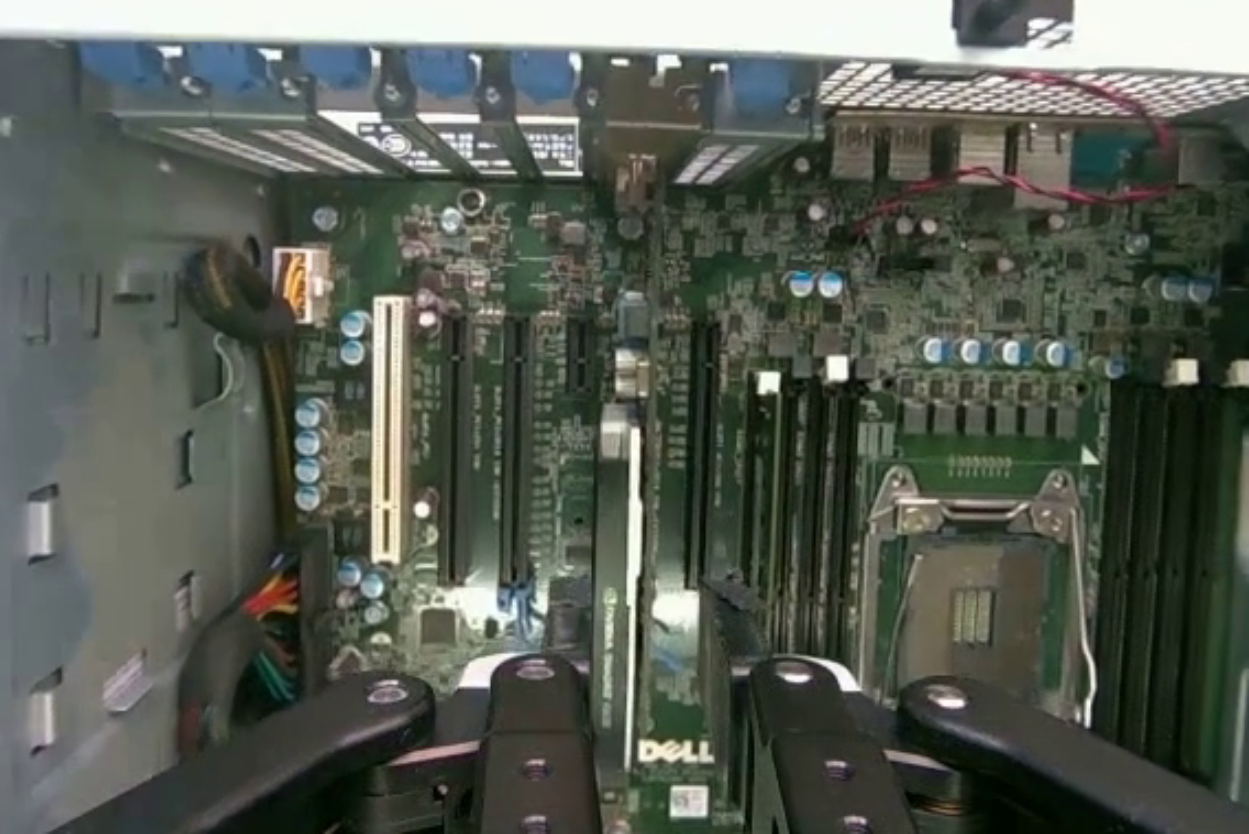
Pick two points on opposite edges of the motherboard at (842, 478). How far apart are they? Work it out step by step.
Physical size ≈ 28.0 cm
Edge pixels: (309, 528), (1136, 451)
Apparent size = sqrt((1136 - 309)^2 + (528 - 451)^2) = 831 px
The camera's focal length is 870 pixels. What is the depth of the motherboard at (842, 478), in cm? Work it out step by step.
Distance from the camera = focal length * physical size / apparent size = 870 * 28.0 / 831 = 29.3 cm
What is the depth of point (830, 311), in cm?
28.8
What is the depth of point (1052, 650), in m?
0.295
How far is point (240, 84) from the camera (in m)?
0.167
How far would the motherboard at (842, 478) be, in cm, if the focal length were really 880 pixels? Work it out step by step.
Distance from the camera = focal length * physical size / apparent size = 880 * 28.0 / 831 = 29.7 cm
